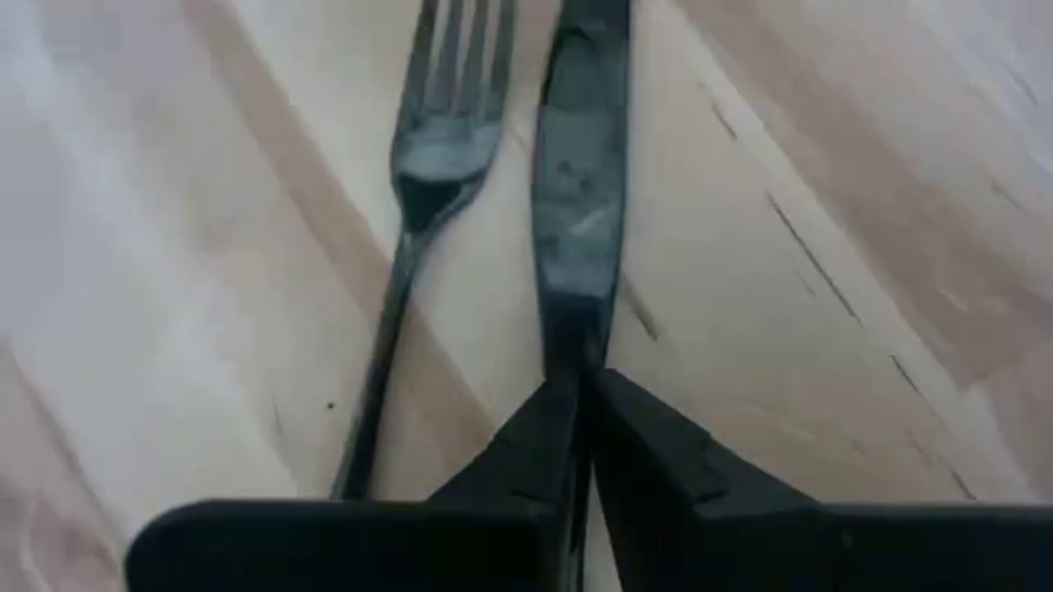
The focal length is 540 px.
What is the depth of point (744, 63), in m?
0.124
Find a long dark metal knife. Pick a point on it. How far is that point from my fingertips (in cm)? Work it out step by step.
Where the fingertips would meet: pixel (583, 392), depth ≈ 10.9 cm
Long dark metal knife: pixel (583, 115), depth ≈ 12.1 cm
Ahead = object depth - fingertip depth = 12.1 - 10.9 = 1.2 cm
Right of the fingertips ≈ 0.1 cm
Down from the fingertips ≈ -6.0 cm
Distance = √(ahead² + right² + down²) = √(1.2² + 0.1² + (-6.0)²) = 6.1 cm
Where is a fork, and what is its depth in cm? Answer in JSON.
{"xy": [448, 132], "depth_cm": 12.3}
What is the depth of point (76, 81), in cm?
13.1
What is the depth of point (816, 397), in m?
0.118
